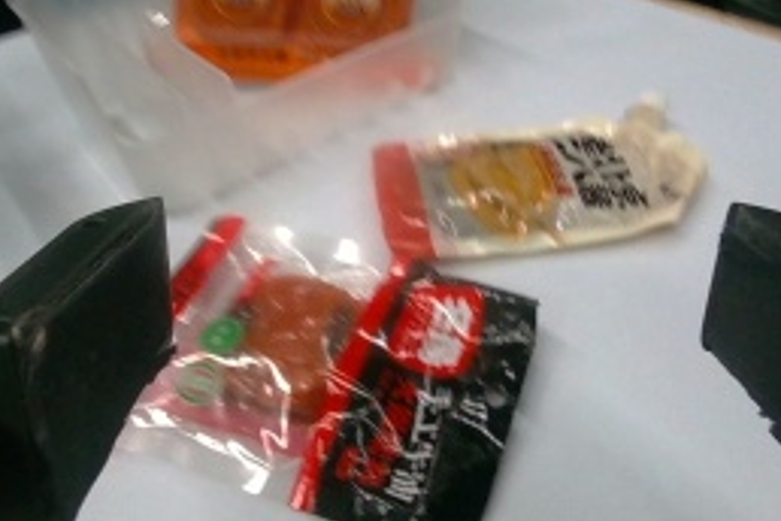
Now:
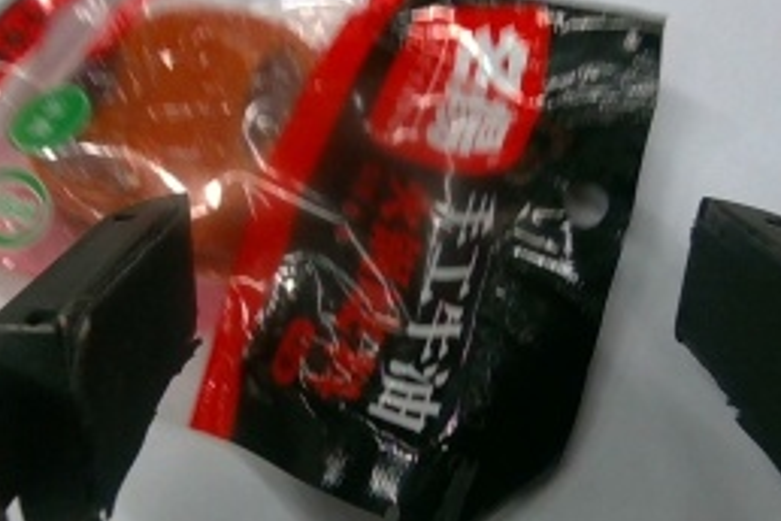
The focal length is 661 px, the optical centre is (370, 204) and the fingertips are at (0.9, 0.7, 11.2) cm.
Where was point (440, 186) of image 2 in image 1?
[423, 382]
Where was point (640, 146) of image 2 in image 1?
[524, 367]
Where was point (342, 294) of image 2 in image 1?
[372, 436]
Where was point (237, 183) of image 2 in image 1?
[319, 376]
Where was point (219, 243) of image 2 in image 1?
[308, 407]
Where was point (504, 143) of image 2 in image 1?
[457, 361]
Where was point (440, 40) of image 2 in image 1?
[425, 302]
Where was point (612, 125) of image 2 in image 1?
[510, 355]
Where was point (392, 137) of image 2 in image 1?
[399, 355]
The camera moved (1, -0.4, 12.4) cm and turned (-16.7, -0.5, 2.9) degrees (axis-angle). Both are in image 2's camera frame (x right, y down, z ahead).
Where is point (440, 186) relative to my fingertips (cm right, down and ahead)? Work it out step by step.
Same point in image 1: (423, 382)
Lens distortion: small
Without the rotation = (423, 382) rotated by (16.7, 0.5, -2.9) degrees = (431, 182)
Shift in x = 431 - 440 = -9 px, too small to triangulate
Estimated depth ≈ 12.4 cm
Right of the camera = (x - centre x) · depth / focal length = (440 - 370) · 12.4 / 661 = 1.3 cm
Down from the camera = (y - centre y) · depth / focal length = (186 - 204) · 12.4 / 661 = -0.3 cm
Offset = (right, down, depth) - fingertips = (1.3, -0.3, 12.4) - (0.9, 0.7, 11.2) = (0.4, -1.0, 1.2) cm
Between the fingers? maybe
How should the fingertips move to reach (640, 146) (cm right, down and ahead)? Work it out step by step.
Same point in image 1: (524, 367)
Lens distortion: small
Without the rotation = (524, 367) rotated by (16.7, 0.5, -2.9) degrees = (529, 163)
Shift in x = 529 - 640 = -111 px
Pixels from centre = 529 - 370 = 159 px
Depth = (focal length · move right - pixels from centre · move ahead) / shift = (661 · 1 - 159 · 12.4) / (-111) = (661 - 1971.6) / (-111) = -1310.6 / (-111) = 11.8 cm
Right of the camera = (x - centre x) · depth / focal length = (640 - 370) · 11.8 / 661 = 4.8 cm
Down from the camera = (y - centre y) · depth / focal length = (146 - 204) · 11.8 / 661 = -1.0 cm
Offset = (right, down, depth) - fingertips = (4.8, -1.0, 11.8) - (0.9, 0.7, 11.2) = (3.9, -1.7, 0.6) cm
Between the fingers? maybe
